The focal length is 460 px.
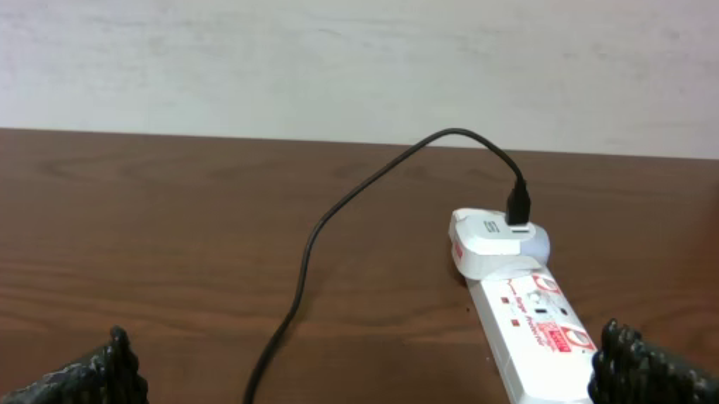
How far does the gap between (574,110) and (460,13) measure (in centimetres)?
20.3

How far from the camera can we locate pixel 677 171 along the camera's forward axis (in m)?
0.585

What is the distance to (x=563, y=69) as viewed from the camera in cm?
57.8

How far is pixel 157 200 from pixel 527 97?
46.4cm

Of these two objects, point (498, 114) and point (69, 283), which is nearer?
point (69, 283)

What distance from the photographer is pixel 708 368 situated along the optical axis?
30.4 centimetres

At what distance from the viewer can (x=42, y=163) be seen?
1.711ft

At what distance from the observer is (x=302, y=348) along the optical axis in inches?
12.03

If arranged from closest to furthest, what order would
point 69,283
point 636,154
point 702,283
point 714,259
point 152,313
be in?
point 152,313 → point 69,283 → point 702,283 → point 714,259 → point 636,154

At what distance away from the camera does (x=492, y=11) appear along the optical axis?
0.544 m

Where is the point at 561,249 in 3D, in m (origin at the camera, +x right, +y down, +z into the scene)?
(0.187, 0.044, 0.420)

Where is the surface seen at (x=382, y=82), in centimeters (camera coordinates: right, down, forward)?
(2.9, -15.0, 58.0)

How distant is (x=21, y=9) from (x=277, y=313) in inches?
19.09

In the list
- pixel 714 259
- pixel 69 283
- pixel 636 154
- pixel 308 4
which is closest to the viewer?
pixel 69 283

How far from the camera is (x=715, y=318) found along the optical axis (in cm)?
34.7

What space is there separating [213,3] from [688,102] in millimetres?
614

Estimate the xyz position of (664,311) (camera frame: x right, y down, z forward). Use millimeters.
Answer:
(239, 86, 352)

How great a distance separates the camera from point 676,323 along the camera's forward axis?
342mm

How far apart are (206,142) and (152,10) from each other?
0.535 feet

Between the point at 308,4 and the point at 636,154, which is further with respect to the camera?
the point at 636,154

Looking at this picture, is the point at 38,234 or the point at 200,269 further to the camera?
the point at 38,234

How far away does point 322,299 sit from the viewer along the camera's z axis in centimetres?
34.8

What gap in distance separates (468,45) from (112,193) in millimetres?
439
